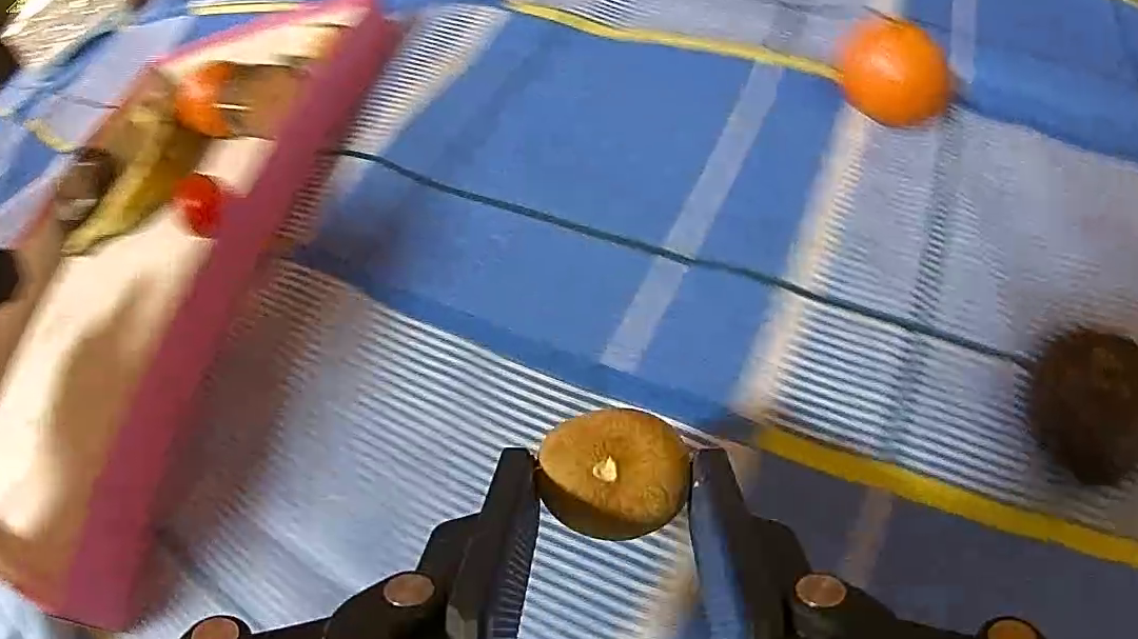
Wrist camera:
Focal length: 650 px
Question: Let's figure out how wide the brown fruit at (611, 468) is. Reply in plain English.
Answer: To fit around the brown fruit at (611, 468), the fingers should spread 1.1 inches.

